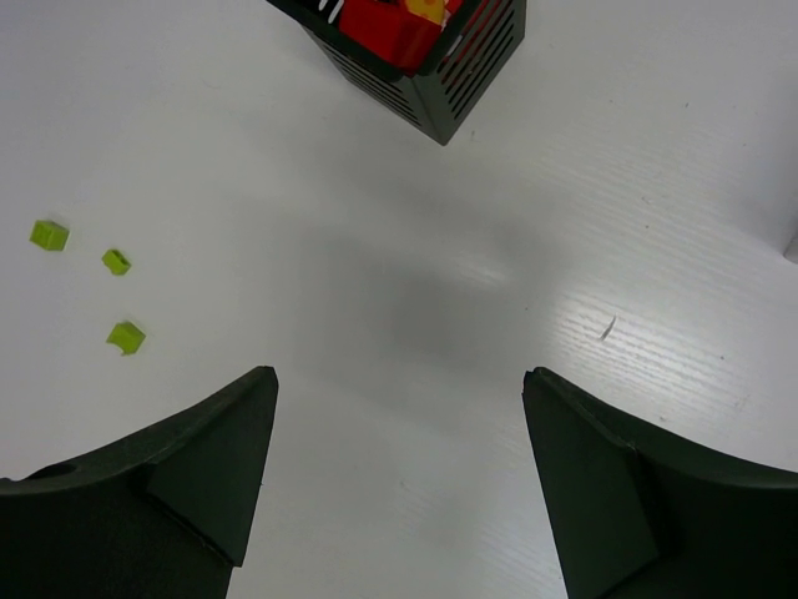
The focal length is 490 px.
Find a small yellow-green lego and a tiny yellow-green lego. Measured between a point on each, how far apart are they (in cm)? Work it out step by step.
Small yellow-green lego: at (48, 236), depth ≈ 33.2 cm
Tiny yellow-green lego: at (126, 336), depth ≈ 32.7 cm
Offset in the image plane ≈ 8.9 cm
Depth offset = 33.2 - 32.7 = 0.5 cm
Total distance = √(offset in the image plane² + depth offset²) = √(8.9² + 0.5²) = 8.9 cm
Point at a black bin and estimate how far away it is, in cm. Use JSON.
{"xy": [433, 99], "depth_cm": 21.5}
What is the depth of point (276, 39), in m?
0.300
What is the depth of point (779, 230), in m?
0.253
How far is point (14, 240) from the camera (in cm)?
35.0
